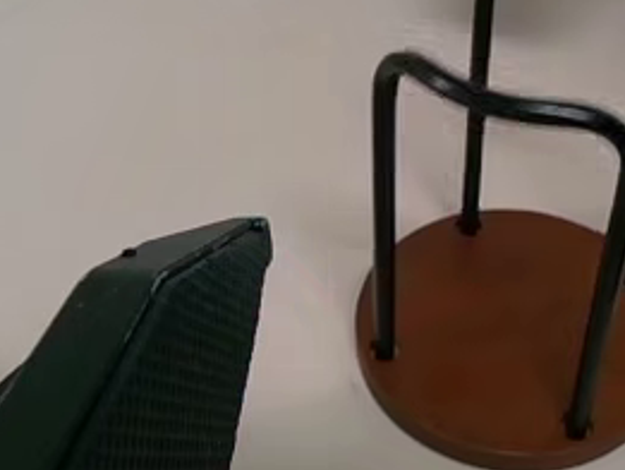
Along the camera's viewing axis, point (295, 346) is 31.2 cm out.
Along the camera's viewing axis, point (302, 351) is 31.1 cm out.
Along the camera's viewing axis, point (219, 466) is 9.2 cm out.
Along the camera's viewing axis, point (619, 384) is 28.0 cm out.
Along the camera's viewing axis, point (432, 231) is 33.5 cm out.
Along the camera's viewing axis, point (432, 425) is 27.6 cm out.
